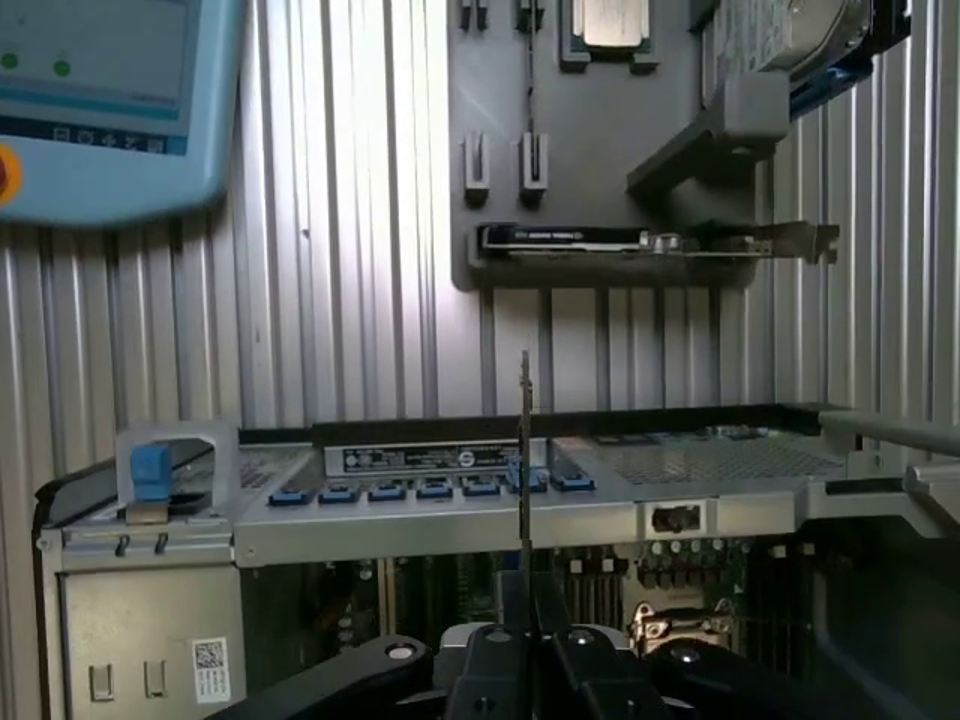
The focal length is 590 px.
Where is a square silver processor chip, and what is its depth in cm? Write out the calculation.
Pixel: (605, 23)
Edge pixels: (573, 24), (648, 24)
Size in pixels = 648 - 573 = 75 px
Real size: about 4.9 cm
Distance from the camera = focal length * real size / size in pixels = 590 * 4.9 / 75 = 38.5 cm
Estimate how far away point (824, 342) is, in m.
0.415
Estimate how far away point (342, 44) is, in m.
0.379
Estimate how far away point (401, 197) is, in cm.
38.7
